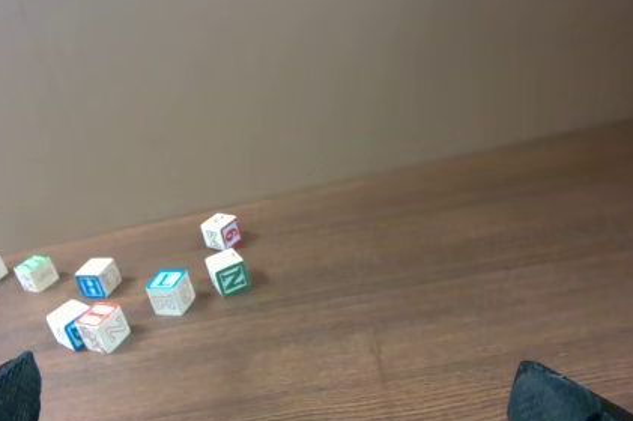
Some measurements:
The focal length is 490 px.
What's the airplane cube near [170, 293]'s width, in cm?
3.9 cm
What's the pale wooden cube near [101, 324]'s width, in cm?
3.9 cm
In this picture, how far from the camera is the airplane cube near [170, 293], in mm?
435 mm
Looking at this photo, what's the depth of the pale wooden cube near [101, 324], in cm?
40.9 cm
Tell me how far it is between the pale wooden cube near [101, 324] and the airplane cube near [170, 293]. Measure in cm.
6.3 cm
